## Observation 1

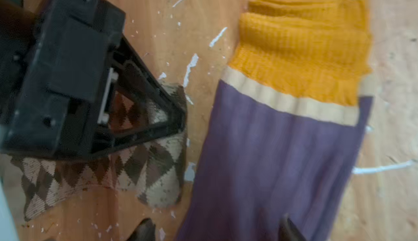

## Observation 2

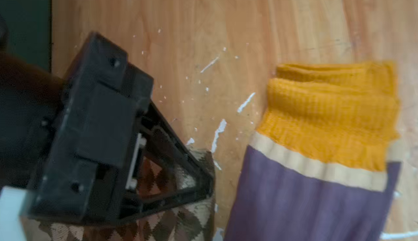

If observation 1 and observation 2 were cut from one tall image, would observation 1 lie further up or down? Down.
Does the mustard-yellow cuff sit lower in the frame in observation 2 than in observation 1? Yes.
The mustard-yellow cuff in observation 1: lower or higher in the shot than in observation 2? Higher.
